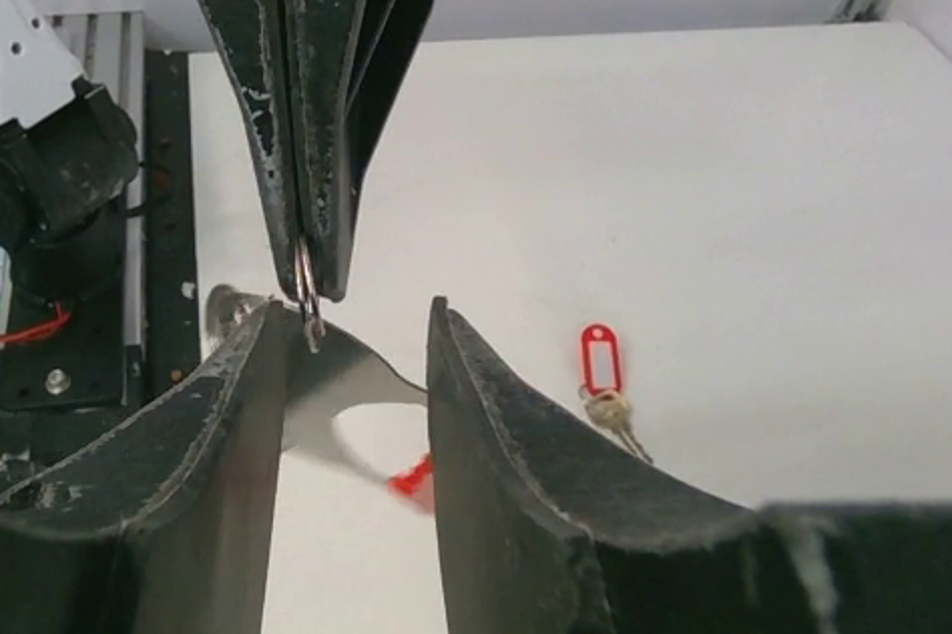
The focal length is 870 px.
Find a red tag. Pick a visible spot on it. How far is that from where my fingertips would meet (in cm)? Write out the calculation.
Where the fingertips would meet: pixel (353, 323), depth ≈ 14.9 cm
Red tag: pixel (601, 350), depth ≈ 54.3 cm
Ahead = object depth - fingertip depth = 54.3 - 14.9 = 39.4 cm
Right of the fingertips ≈ 15.1 cm
Down from the fingertips ≈ 6.2 cm
Straight-line distance = sqrt(ahead^2 + right^2 + down^2) = sqrt(39.4^2 + 15.1^2 + 6.2^2) = 42.6 cm
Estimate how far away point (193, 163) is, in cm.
65.5
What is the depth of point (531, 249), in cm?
61.0
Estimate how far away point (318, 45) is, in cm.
15.2
